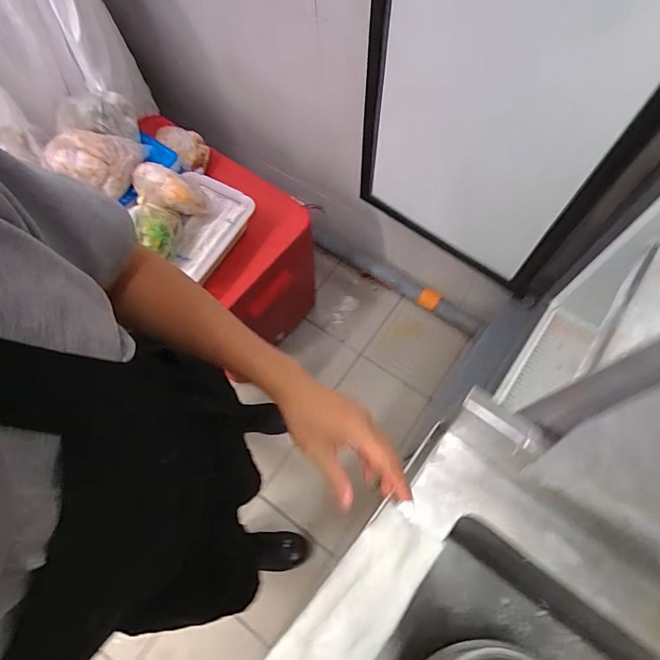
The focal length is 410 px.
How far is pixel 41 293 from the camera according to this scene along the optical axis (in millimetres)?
243

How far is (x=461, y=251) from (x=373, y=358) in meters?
0.584

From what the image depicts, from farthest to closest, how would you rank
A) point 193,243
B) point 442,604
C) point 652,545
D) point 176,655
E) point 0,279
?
point 176,655 → point 193,243 → point 442,604 → point 652,545 → point 0,279

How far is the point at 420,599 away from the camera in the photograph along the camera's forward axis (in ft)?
2.737

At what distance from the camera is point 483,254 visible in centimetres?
107.4

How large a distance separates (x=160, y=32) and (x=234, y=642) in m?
1.954

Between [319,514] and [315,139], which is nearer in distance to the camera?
[319,514]

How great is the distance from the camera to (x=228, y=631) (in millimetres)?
1233

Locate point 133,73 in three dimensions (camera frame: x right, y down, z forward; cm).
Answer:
(-60.9, -79.3, 127.0)

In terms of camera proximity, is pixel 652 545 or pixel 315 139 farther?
pixel 315 139

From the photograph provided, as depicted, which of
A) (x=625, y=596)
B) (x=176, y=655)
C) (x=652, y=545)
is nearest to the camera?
(x=652, y=545)

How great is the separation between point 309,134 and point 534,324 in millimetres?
1097

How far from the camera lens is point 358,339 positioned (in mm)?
1594

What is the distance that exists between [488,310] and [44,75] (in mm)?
1378

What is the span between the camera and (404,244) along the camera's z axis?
58.13 inches

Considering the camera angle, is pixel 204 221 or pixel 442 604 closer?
pixel 442 604

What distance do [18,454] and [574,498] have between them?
0.517 meters

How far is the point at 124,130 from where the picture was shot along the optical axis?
1029 millimetres

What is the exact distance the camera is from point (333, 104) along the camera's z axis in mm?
1460

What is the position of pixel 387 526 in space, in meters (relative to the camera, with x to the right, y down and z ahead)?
(0.074, 0.257, 0.537)

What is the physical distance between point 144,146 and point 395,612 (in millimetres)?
1106

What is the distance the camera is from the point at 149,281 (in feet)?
1.262

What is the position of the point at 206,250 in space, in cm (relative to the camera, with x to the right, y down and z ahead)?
(-29.6, -19.0, 98.8)
